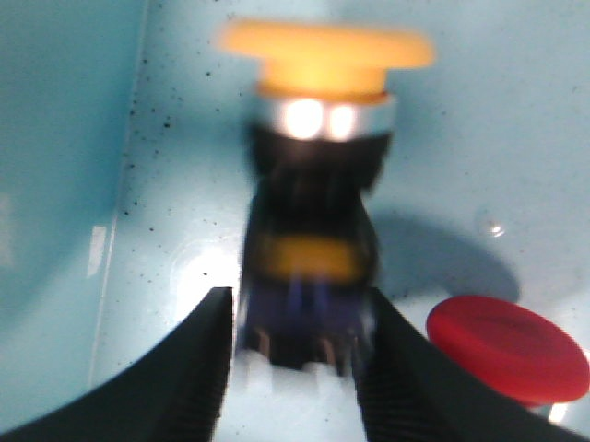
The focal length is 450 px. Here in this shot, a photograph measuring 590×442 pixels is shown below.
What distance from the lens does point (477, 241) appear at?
0.139m

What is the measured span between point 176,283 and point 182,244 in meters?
0.014

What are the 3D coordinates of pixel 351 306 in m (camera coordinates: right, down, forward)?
(0.013, 0.020, 0.096)

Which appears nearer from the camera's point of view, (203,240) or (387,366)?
(387,366)

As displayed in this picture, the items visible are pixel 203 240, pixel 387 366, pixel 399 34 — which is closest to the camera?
pixel 387 366

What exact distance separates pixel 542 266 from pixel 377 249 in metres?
0.050

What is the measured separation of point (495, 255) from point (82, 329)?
0.135 metres

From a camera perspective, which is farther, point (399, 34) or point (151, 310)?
point (151, 310)

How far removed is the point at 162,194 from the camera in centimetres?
14.4

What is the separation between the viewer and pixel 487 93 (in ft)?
0.423

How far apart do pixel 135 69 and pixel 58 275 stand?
2.53 inches

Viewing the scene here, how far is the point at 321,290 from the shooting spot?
9.4cm

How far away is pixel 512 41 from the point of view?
125 millimetres

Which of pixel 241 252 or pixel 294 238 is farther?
pixel 241 252

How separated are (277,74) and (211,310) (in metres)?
0.052

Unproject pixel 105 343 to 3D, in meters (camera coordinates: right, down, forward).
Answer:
(-0.065, 0.047, 0.159)

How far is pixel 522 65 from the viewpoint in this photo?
0.127m

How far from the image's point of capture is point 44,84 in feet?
0.341

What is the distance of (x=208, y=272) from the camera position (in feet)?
0.489

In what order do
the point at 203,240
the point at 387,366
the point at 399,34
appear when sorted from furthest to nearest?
the point at 203,240 > the point at 399,34 > the point at 387,366

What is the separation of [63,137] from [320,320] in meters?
0.079

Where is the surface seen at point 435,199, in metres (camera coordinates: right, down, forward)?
(0.043, -0.003, 0.137)

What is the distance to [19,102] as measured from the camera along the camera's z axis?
100 millimetres
